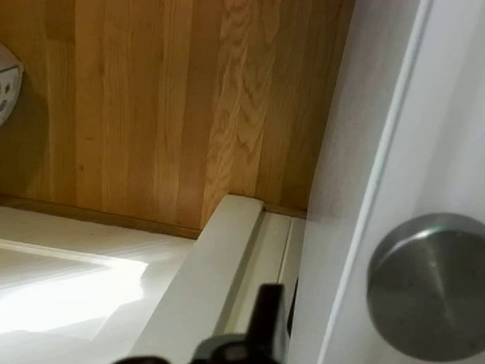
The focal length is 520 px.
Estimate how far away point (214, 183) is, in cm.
116.2
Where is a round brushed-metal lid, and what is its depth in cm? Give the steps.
Pixel: (445, 288)
Edge pixels: (445, 213), (445, 361)
Apparent size = 361 - 213 = 148 px
Actual size ≈ 4.5 cm
Depth = focal length × actual size / apparent size = 520 × 4.5 / 148 = 15.8 cm
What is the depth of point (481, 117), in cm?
14.2
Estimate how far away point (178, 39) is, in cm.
103.5
